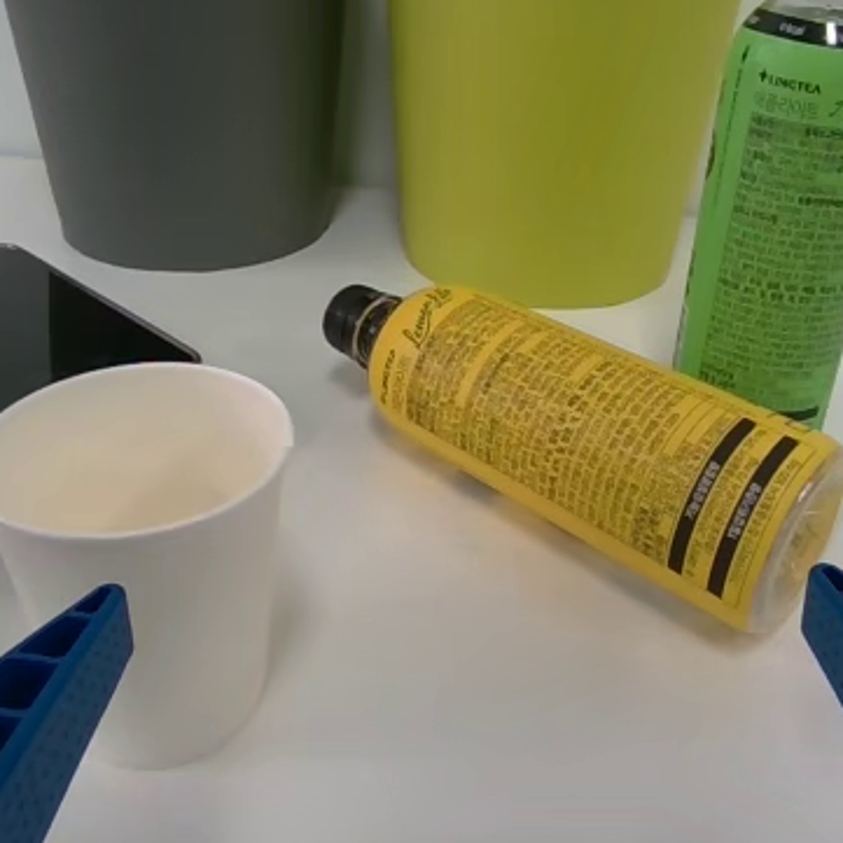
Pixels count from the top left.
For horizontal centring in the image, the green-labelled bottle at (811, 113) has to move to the left.
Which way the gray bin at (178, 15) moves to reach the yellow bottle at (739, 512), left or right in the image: right.
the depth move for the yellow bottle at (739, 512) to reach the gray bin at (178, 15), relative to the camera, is farther
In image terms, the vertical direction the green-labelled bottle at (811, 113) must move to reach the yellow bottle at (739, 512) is down.
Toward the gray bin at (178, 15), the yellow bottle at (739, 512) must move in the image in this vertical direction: up.
